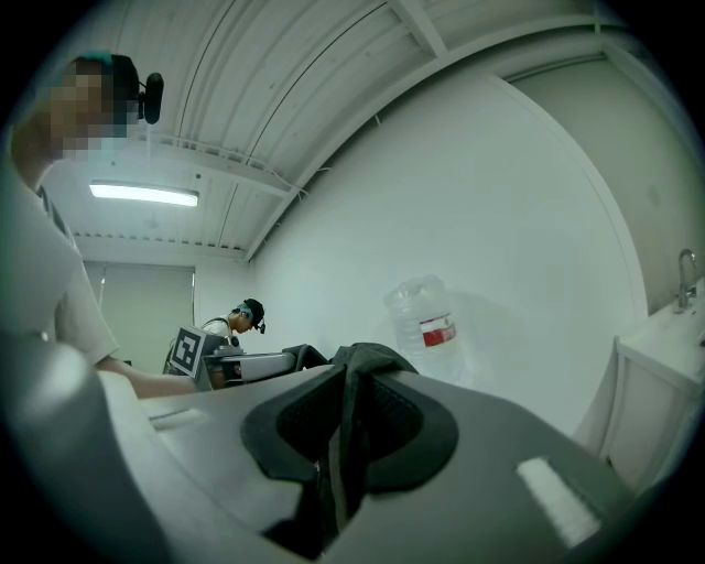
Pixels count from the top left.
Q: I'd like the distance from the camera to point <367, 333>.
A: 107.7 cm.
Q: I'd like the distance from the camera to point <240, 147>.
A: 112.6 cm.
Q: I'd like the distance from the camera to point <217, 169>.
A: 111.0 cm.
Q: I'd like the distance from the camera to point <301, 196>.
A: 179.7 cm.
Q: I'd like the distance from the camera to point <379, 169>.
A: 106.8 cm.
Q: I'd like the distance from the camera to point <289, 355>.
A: 20.8 cm.
